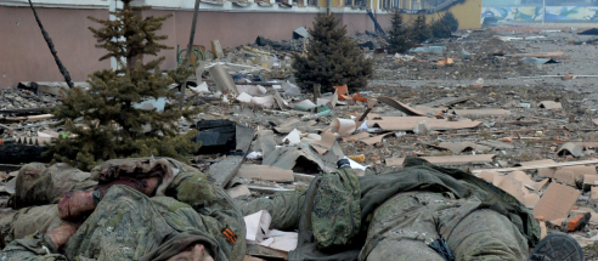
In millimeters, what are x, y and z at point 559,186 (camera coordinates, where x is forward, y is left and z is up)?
(5696, -1654, -363)

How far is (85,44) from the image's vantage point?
44.2ft

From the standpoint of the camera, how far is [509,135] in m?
9.60

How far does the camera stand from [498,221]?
400 centimetres

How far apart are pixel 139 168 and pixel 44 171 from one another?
0.88 metres

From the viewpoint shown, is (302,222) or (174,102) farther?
(174,102)

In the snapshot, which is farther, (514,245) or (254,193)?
(254,193)

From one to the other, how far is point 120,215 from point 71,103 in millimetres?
1997

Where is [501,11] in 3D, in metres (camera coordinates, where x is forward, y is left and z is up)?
(80.42, -17.90, 10.50)

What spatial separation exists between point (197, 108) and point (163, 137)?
0.55 metres

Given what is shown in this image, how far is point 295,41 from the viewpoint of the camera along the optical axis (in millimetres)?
26963

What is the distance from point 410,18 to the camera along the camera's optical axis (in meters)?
41.9

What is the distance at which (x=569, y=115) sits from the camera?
11.2 m

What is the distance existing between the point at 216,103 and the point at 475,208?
808cm

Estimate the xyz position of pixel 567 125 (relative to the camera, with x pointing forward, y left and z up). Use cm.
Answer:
(1041, -309, 4)

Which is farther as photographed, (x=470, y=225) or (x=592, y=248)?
(x=592, y=248)

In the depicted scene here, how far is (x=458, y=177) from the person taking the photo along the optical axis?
4.71 meters

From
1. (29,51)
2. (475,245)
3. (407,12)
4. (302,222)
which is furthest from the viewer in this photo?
(407,12)

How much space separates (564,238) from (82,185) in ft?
9.02

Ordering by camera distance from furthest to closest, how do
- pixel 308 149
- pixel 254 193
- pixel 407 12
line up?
pixel 407 12 → pixel 308 149 → pixel 254 193

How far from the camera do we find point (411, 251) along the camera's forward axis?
3847 mm

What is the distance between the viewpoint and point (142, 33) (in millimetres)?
6054

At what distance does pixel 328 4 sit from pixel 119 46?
26.7 m
